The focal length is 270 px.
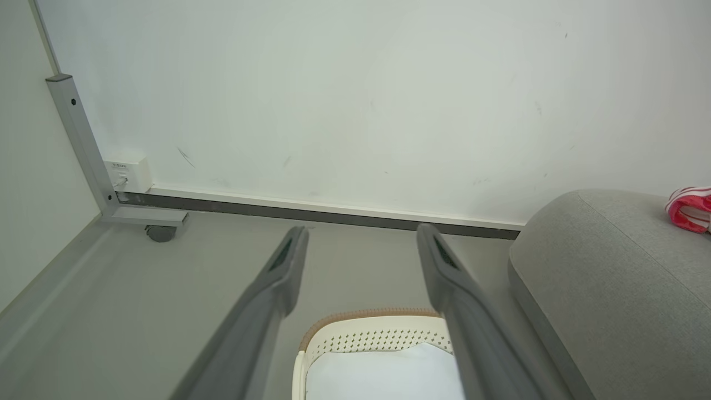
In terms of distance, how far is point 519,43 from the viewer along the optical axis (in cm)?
59.4

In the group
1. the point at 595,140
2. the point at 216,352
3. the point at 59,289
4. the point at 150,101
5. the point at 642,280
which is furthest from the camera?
the point at 595,140

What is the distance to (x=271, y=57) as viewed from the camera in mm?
587

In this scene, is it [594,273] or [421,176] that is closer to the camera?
[594,273]

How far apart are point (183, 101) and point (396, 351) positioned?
2.367 ft

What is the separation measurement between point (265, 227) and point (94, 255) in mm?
398

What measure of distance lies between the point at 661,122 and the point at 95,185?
1445 millimetres

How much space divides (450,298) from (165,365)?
58.5cm

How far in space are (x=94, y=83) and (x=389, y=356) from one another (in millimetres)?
873

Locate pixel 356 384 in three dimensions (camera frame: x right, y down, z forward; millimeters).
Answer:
(-2, 283, 443)

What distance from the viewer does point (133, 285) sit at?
0.572m

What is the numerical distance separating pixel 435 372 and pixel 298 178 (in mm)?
562

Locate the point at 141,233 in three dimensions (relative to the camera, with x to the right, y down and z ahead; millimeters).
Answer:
(-560, 55, 690)

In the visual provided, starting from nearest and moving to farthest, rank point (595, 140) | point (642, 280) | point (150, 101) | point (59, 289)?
point (642, 280) < point (59, 289) < point (150, 101) < point (595, 140)

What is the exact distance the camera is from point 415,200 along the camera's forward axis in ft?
2.728

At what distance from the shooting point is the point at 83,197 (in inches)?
22.00

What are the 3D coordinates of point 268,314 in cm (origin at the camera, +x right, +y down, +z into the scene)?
(-2.4, 2.7, 7.2)

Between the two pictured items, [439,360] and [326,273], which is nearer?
[439,360]

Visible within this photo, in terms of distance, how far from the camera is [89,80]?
584 mm

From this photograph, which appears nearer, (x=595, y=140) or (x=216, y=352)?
(x=216, y=352)

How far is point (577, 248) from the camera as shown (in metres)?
0.508

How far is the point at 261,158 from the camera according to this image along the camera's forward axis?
0.720 metres

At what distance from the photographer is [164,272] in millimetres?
612
